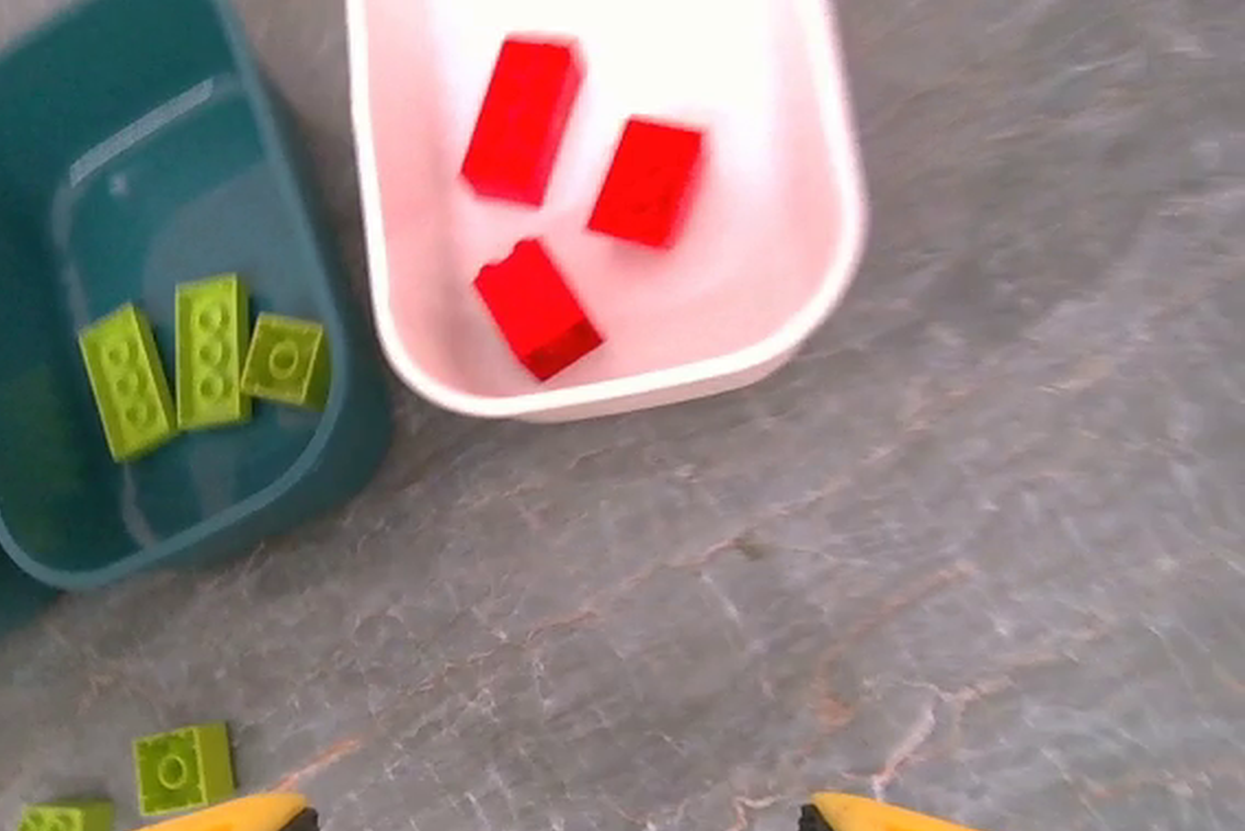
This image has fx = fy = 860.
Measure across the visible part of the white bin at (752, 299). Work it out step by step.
Physical size ≈ 16.9 cm
Edges: (362, 207), (866, 207)
Size in the image = 866 - 362 = 504 px
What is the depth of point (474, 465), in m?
0.352
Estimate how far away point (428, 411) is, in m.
0.361
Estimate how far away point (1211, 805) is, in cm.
26.9
